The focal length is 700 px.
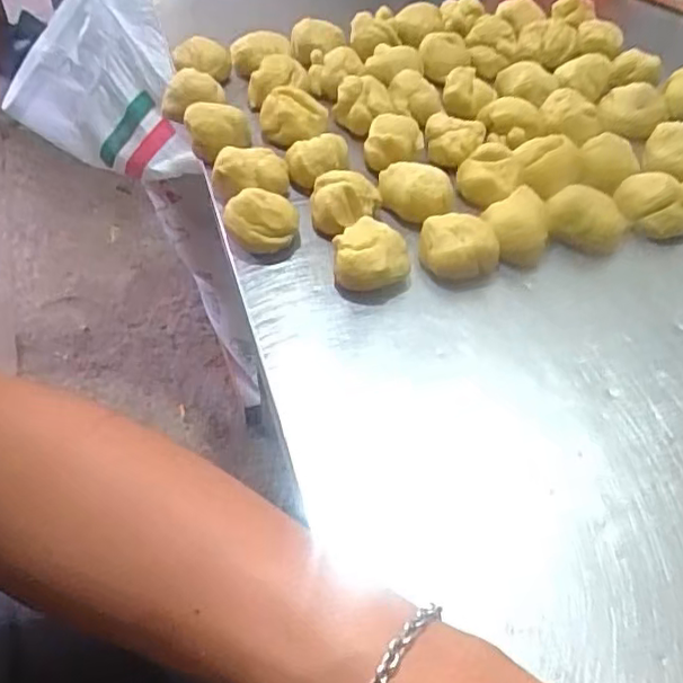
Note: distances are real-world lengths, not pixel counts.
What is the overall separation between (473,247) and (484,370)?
0.250ft

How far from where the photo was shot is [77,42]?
0.773 m

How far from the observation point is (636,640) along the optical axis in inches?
11.33

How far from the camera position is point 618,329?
1.296 feet

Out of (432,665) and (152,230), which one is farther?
(152,230)

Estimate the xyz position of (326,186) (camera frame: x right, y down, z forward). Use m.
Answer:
(-0.009, -0.095, 0.428)

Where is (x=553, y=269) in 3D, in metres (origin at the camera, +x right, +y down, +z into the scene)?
(0.128, -0.043, 0.423)

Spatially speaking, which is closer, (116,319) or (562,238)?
(562,238)

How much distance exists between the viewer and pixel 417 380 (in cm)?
37.1

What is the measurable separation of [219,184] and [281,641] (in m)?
0.305

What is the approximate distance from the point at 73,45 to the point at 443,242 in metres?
0.583

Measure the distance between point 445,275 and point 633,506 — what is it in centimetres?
16.2

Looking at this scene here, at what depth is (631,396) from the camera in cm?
36.6

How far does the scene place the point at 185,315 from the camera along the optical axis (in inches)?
55.39

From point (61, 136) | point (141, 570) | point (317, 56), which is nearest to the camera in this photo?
point (141, 570)

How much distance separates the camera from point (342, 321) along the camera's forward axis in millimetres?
393

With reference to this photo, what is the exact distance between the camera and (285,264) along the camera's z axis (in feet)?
1.376

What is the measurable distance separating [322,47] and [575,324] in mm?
295

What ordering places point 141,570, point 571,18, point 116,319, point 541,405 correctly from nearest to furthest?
point 141,570, point 541,405, point 571,18, point 116,319

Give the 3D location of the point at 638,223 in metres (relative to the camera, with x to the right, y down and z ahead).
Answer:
(0.187, -0.074, 0.441)

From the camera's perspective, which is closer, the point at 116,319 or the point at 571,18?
the point at 571,18

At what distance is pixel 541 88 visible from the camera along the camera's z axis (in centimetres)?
53.9

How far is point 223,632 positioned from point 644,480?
0.207 meters
